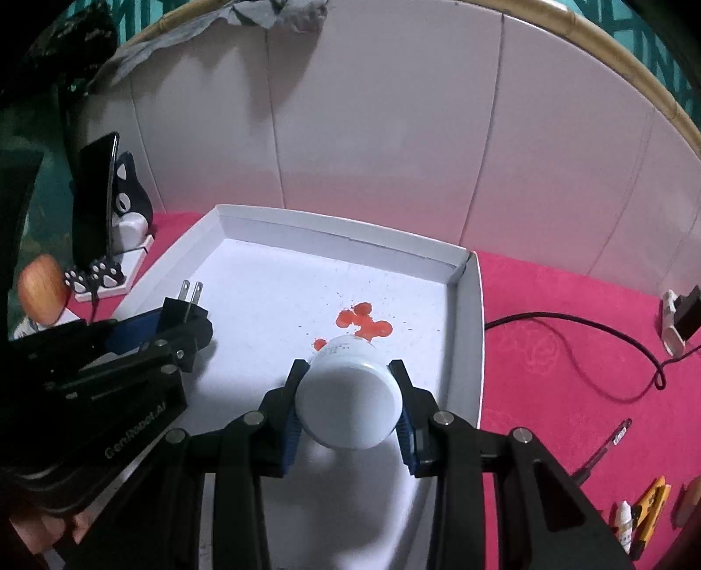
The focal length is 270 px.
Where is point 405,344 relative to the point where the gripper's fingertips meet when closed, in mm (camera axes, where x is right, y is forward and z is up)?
(40, 59, 2)

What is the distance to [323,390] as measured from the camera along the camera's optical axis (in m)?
0.085

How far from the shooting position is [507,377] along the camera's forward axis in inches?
6.80

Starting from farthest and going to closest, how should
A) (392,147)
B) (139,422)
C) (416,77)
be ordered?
1. (392,147)
2. (416,77)
3. (139,422)

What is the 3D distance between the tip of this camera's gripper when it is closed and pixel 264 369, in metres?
0.075

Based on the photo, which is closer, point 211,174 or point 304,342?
point 304,342

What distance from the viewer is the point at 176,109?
0.646ft

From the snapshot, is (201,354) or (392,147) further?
(392,147)

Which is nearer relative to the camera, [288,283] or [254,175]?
[288,283]

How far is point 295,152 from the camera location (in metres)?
0.231

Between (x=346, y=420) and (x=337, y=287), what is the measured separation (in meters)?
0.151

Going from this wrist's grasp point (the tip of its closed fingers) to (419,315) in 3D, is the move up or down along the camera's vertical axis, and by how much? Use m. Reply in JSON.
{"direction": "up", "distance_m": 0.022}

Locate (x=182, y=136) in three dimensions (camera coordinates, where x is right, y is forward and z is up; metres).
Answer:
(-0.188, 0.224, 0.181)

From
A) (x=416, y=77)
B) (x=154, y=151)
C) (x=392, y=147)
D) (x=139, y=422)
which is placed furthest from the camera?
(x=154, y=151)

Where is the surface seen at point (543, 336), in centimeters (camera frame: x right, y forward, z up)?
(17.5, 19.3, -3.6)

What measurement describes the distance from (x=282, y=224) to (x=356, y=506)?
22.9 centimetres

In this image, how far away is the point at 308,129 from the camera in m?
0.211

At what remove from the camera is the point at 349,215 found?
0.899 feet

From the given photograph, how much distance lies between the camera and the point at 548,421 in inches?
5.73

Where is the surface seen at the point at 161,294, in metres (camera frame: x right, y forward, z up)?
(-0.165, 0.199, 0.001)

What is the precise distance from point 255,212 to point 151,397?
0.670 ft

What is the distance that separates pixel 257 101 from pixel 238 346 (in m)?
0.218

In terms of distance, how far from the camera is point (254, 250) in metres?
0.255

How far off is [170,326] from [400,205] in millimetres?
225

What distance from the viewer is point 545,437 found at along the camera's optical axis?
0.138 meters

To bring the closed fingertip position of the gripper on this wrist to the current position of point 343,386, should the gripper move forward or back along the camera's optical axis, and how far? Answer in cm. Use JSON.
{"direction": "back", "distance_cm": 4.5}

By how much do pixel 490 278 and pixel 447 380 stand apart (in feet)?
0.417
